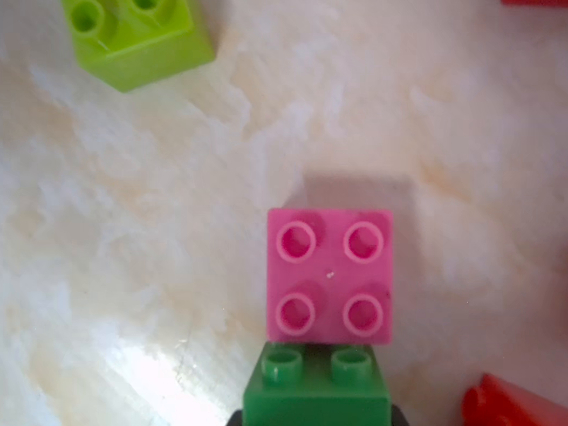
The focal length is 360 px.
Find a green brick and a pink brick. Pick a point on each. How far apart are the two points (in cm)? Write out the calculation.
Green brick: pixel (317, 403), depth ~ 7.8 cm
Pink brick: pixel (328, 247), depth ~ 8.9 cm
Offset in the image plane ~ 3.1 cm
Depth offset = 8.9 - 7.8 = 1.1 cm
Straight-line distance = sqrt(offset in the image plane**2 + depth offset**2) = sqrt(3.1**2 + 1.1**2) = 3.3 cm
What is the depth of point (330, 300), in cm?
8.9
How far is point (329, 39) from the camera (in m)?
0.110
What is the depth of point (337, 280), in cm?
8.9
